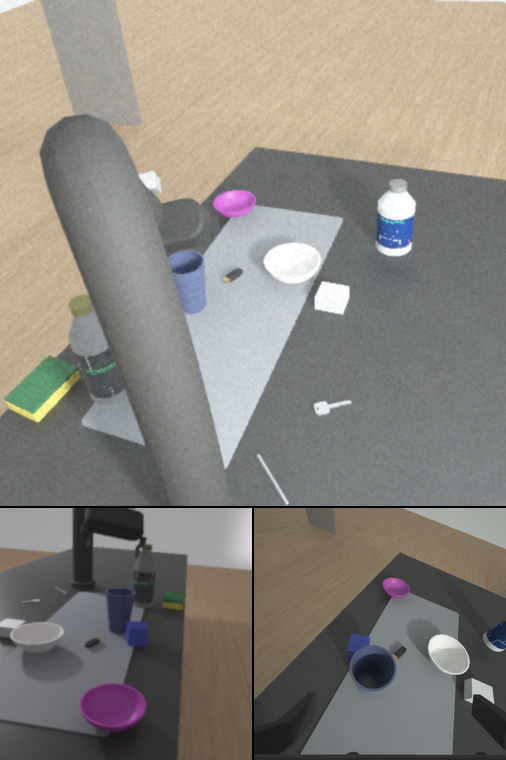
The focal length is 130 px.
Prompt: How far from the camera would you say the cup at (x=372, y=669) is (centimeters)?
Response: 26.0

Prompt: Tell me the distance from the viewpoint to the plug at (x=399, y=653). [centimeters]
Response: 29.7

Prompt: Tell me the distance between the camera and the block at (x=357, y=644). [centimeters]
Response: 25.9

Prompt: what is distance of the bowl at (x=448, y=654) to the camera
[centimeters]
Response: 32.5

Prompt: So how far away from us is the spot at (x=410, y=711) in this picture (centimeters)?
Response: 24.4

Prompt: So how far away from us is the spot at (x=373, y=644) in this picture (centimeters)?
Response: 31.1

